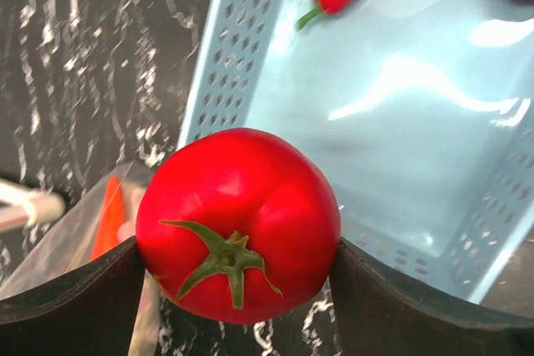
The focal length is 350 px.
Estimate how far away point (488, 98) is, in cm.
23.3
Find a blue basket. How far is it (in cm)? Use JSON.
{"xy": [425, 97], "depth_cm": 24.9}
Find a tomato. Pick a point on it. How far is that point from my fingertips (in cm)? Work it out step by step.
Where the fingertips would meet: at (237, 242), depth ~ 14.9 cm
Tomato: at (239, 218), depth ~ 11.8 cm
Forward = object depth - fingertip depth = 11.8 - 14.9 = -3.1 cm
Right of the fingertips ~ 0.1 cm
Down from the fingertips ~ -1.2 cm
Straight-line distance = sqrt(forward**2 + right**2 + down**2) = sqrt((-3.1)**2 + 0.1**2 + (-1.2)**2) = 3.3 cm
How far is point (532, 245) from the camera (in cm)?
24.2
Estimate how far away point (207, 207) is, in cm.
11.7
